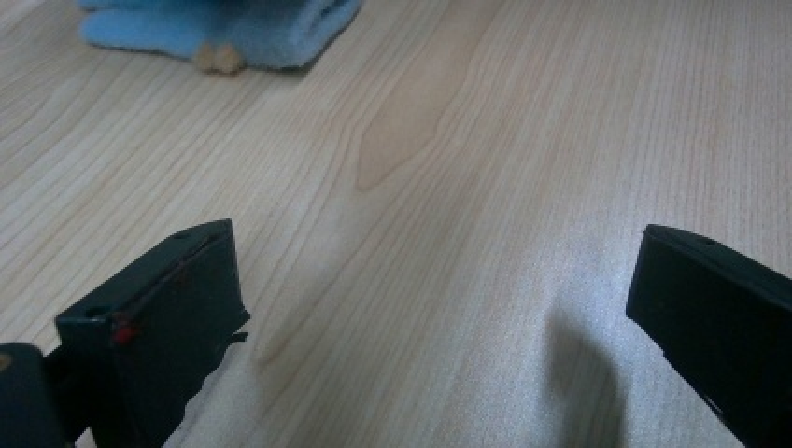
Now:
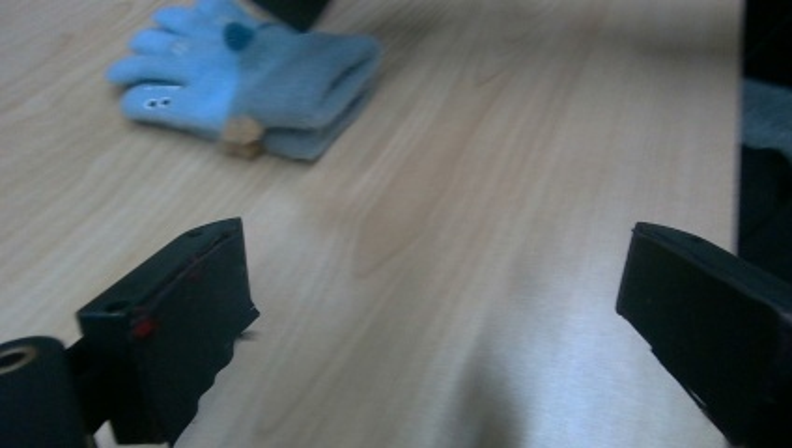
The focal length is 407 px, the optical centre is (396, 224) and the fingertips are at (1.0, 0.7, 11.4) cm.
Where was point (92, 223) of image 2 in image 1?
[57, 151]
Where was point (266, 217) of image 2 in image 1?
[251, 134]
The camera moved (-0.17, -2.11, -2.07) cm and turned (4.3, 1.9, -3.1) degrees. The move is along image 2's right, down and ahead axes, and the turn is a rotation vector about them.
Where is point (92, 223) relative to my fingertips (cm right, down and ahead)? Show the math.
Match in image 1: (57, 151)
Lens distortion: small
Without the rotation = (57, 151) rotated by (-4.3, -1.9, 3.1) degrees = (42, 162)
Disparity in y = 162 - 223 = -61 px
Pixels from centre = 162 - 224 = -62 px
Depth = (focal length * move down - pixels from centre * move ahead) / disparity = (407 * (-2.11) - (-62) * (-2.07)) / (-61) = (-858.77 - 128.34) / (-61) = -987.11 / (-61) = 16.2 cm
Right of the camera = (x - centre x) * depth / focal length = (92 - 396) * 16.2 / 407 = -12.1 cm
Down from the camera = (y - centre y) * depth / focal length = (223 - 224) * 16.2 / 407 = 0.0 cm
From the fingertips = (right, down, depth) - fingertips = (-12.1, 0.0, 16.2) - (1.0, 0.7, 11.4) = (-13.1, -0.7, 4.8) cm
Between the fingers? no
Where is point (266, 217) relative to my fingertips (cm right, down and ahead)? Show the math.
Match in image 1: (251, 134)
Lens distortion: small
Without the rotation = (251, 134) rotated by (-4.3, -1.9, 3.1) degrees = (242, 157)
Disparity in y = 157 - 217 = -60 px
Pixels from centre = 157 - 224 = -67 px
Depth = (focal length * move down - pixels from centre * move ahead) / disparity = (407 * (-2.11) - (-67) * (-2.07)) / (-60) = (-858.77 - 138.69) / (-60) = -997.46 / (-60) = 16.6 cm
Right of the camera = (x - centre x) * depth / focal length = (266 - 396) * 16.6 / 407 = -5.3 cm
Down from the camera = (y - centre y) * depth / focal length = (217 - 224) * 16.6 / 407 = -0.3 cm
From the fingertips = (right, down, depth) - fingertips = (-5.3, -0.3, 16.6) - (1.0, 0.7, 11.4) = (-6.3, -1.0, 5.2) cm
Between the fingers? no
